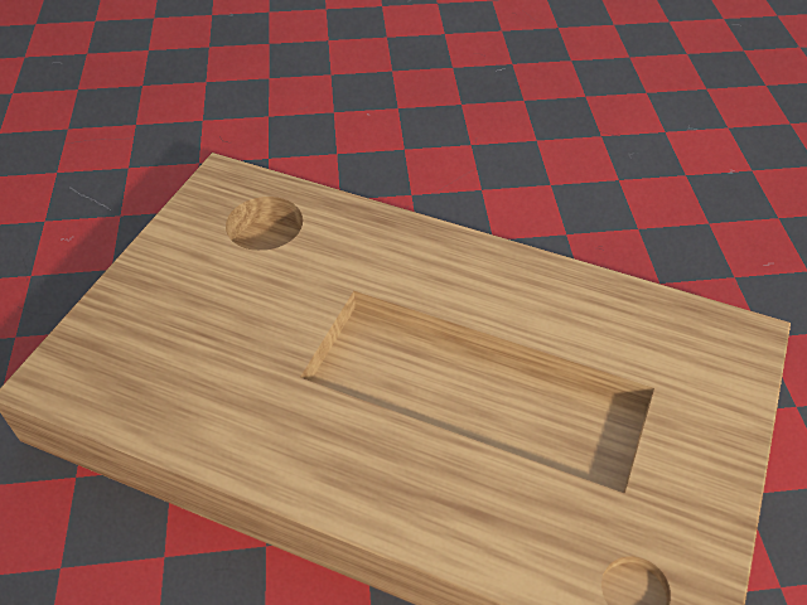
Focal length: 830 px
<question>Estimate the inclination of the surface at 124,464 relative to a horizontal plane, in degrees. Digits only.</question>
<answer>90</answer>
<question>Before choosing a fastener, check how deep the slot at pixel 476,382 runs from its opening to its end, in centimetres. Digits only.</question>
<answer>0.8</answer>
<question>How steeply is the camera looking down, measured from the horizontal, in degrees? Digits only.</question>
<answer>50</answer>
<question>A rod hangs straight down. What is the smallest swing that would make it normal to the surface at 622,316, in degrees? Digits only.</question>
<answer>0</answer>
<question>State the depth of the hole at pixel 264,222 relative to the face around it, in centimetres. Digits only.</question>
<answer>1.2</answer>
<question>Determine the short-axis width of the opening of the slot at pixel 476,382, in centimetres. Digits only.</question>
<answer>3.6</answer>
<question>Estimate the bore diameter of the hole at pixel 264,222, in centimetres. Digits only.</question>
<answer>2.6</answer>
